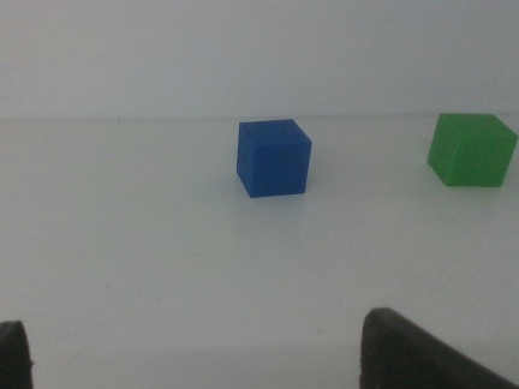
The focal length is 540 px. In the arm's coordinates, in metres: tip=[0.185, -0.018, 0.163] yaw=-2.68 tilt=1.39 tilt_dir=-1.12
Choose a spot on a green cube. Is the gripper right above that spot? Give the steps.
Green cube: pixel (473, 149)
Where the gripper would land: below the image
Offset right in the image ~ 0.255 m
Offset up in the image ~ 0.349 m
Image right, in the arm's axes = (cos(yaw), sin(yaw)) = (cos(-2.68), sin(-2.68)) = (-0.895, -0.445)
Image up, in the arm's axes = (-sin(yaw), cos(yaw)) = (0.445, -0.895)
Move = offset right * image right + offset up * image up = 0.255 * (-0.895, -0.445) + 0.349 * (0.445, -0.895) = (-0.073, -0.426) m
Goal = tip + move = (0.185, -0.018) + (-0.073, -0.426) = (0.112, -0.444) m
Length of the move = sqrt((-0.073)**2 + (-0.426)**2) = 0.432 m
Lined up (within 0.02 m)? 0.432 >= 0.02, so no
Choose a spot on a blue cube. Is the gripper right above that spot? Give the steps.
Blue cube: pixel (274, 156)
Where the gripper would land: below the image
Offset right in the image ~ 0.079 m
Offset up in the image ~ 0.335 m
Image right, in the arm's axes = (cos(yaw), sin(yaw)) = (cos(-2.68), sin(-2.68)) = (-0.895, -0.445)
Image up, in the arm's axes = (-sin(yaw), cos(yaw)) = (0.445, -0.895)
Move = offset right * image right + offset up * image up = 0.079 * (-0.895, -0.445) + 0.335 * (0.445, -0.895) = (0.078, -0.335) m
Goal = tip + move = (0.185, -0.018) + (0.078, -0.335) = (0.263, -0.353) m
Length of the move = sqrt(0.078**2 + (-0.335)**2) = 0.344 m
Lined up (within 0.02 m)? 0.344 >= 0.02, so no
